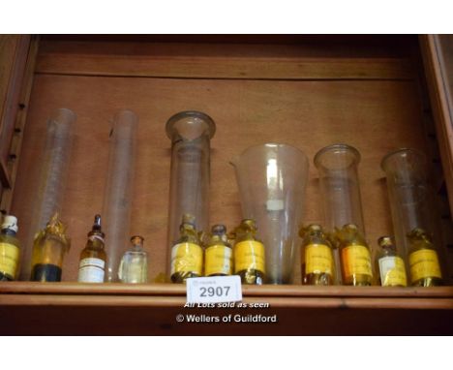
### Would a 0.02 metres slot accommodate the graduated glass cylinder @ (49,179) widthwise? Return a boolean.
false

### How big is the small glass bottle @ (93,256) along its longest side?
approximately 0.10 metres

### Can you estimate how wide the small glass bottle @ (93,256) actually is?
approximately 0.04 metres

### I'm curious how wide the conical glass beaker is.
approximately 0.10 metres

